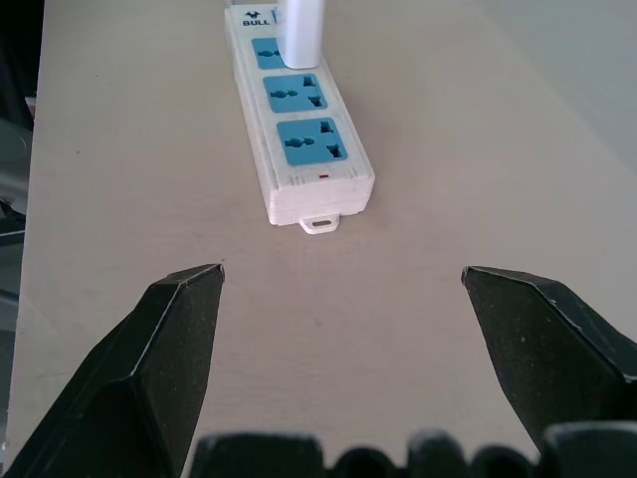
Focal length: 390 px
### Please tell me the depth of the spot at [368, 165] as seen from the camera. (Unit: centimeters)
The spot at [368, 165] appears at a camera distance of 21.7 cm.

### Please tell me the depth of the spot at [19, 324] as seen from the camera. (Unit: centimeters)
The spot at [19, 324] appears at a camera distance of 19.2 cm.

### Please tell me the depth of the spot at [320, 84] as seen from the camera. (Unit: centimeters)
The spot at [320, 84] appears at a camera distance of 25.0 cm.

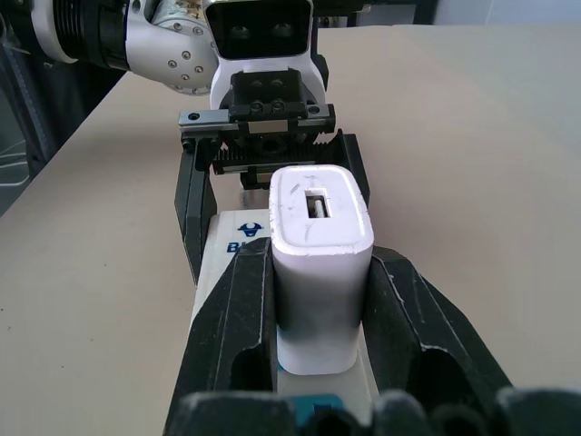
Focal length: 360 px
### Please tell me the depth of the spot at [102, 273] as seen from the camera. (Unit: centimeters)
The spot at [102, 273] appears at a camera distance of 19.9 cm.

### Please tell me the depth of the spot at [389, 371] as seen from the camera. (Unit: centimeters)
The spot at [389, 371] appears at a camera distance of 6.9 cm.

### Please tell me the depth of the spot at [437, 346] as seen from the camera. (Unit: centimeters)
The spot at [437, 346] appears at a camera distance of 6.0 cm.

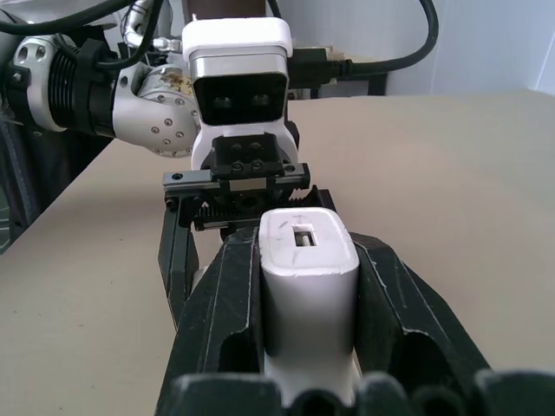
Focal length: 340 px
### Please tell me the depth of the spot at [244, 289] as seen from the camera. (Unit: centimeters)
The spot at [244, 289] appears at a camera distance of 6.4 cm.

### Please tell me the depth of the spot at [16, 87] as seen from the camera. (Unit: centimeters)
The spot at [16, 87] appears at a camera distance of 21.9 cm.

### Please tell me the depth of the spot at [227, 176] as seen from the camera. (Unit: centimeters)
The spot at [227, 176] appears at a camera distance of 16.4 cm.

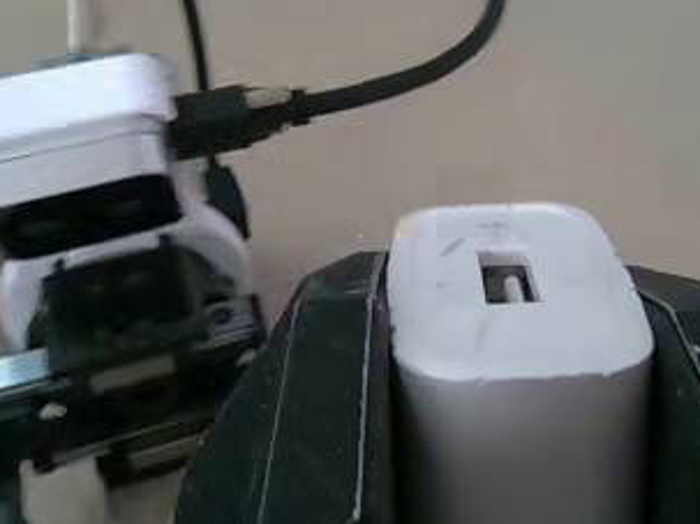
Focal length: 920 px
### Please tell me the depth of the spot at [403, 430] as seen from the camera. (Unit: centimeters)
The spot at [403, 430] appears at a camera distance of 7.6 cm.

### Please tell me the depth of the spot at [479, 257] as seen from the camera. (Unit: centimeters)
The spot at [479, 257] appears at a camera distance of 8.8 cm.

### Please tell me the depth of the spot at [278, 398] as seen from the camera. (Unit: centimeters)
The spot at [278, 398] appears at a camera distance of 6.9 cm.

